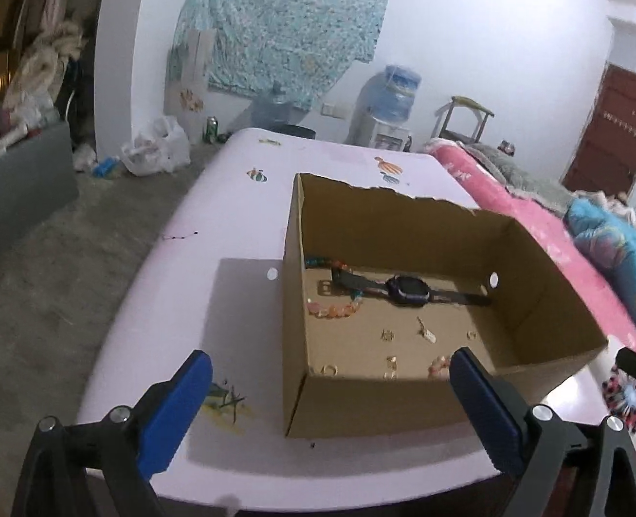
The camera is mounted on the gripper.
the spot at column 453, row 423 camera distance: 23 centimetres
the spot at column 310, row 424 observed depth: 18 centimetres
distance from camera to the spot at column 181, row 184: 138 centimetres
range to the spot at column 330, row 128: 201 centimetres
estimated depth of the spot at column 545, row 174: 227 centimetres
